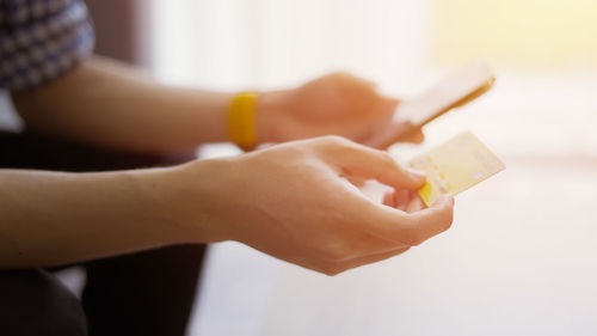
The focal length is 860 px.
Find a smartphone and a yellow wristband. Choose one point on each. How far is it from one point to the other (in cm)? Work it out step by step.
Smartphone: pixel (437, 102), depth ≈ 62.0 cm
Yellow wristband: pixel (242, 120), depth ≈ 71.7 cm
Offset in the image plane ≈ 14.7 cm
Depth offset = 71.7 − 62.0 = 9.7 cm
Straight-line distance = √(offset in the image plane² + depth offset²) = √(14.7² + 9.7²) = 17.6 cm
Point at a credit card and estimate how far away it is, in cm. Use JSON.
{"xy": [455, 166], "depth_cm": 55.1}
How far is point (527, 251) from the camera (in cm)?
58.4
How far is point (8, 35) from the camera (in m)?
0.68
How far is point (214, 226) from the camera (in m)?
0.53
